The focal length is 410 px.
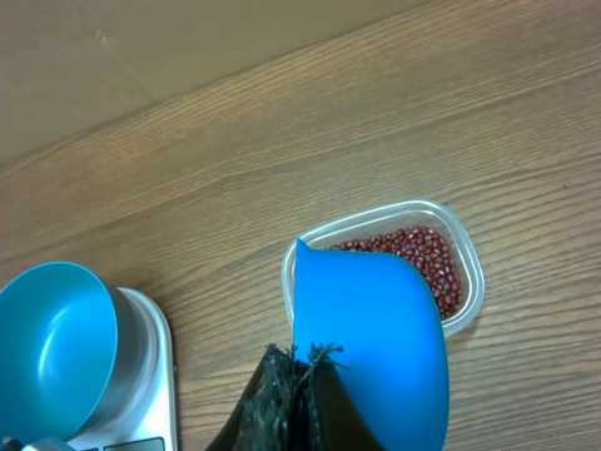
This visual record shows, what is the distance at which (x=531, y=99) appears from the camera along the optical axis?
423 millimetres

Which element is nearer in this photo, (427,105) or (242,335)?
(242,335)

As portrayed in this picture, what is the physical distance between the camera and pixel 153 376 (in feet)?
1.34

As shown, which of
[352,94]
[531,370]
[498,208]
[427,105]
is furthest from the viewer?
[352,94]

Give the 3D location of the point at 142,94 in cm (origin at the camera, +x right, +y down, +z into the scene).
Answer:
(-21.7, -17.9, 55.7)

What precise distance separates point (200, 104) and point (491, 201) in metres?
0.38

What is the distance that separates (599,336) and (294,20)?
18.16 inches

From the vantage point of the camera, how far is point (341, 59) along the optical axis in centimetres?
50.9

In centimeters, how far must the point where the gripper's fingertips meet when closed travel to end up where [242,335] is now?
34.5

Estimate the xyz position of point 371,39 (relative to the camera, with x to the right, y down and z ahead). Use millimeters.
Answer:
(89, -234, 507)

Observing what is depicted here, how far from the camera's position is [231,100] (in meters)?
0.54

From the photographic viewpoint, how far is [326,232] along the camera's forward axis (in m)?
0.37

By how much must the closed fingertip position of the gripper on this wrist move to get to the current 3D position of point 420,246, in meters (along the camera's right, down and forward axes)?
(0.107, -0.016, 0.271)

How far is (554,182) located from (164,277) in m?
0.43

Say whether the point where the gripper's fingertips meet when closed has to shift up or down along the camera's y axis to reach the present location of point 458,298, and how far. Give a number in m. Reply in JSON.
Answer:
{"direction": "down", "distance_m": 0.027}

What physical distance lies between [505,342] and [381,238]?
14.2cm

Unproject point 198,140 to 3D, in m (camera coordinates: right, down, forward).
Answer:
(-0.132, -0.110, 0.529)

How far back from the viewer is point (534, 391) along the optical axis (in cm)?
33.7

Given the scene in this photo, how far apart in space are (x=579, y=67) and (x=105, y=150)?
1.938 ft

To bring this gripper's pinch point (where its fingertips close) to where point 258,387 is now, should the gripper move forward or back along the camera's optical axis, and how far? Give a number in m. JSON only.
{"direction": "back", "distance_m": 0.022}

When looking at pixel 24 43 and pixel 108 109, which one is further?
pixel 108 109

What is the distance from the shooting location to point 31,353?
42.6 cm

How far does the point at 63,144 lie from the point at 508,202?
1.961 ft

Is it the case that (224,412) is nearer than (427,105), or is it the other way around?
(224,412)

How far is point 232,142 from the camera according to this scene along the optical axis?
0.51m

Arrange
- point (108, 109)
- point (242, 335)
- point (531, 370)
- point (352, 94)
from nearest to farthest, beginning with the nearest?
point (531, 370) < point (242, 335) < point (352, 94) < point (108, 109)

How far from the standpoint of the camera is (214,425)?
1.320 feet
